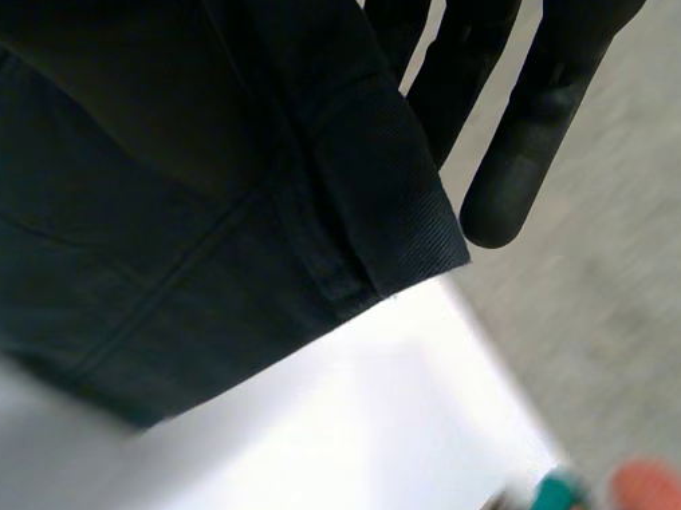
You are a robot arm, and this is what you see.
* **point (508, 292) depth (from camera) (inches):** 26.1
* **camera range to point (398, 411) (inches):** 18.0
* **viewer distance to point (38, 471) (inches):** 9.5
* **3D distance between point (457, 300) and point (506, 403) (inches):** 5.3
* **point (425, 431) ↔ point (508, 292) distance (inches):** 10.3
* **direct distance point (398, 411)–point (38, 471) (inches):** 11.3
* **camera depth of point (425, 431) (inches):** 18.5
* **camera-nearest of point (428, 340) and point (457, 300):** point (428, 340)
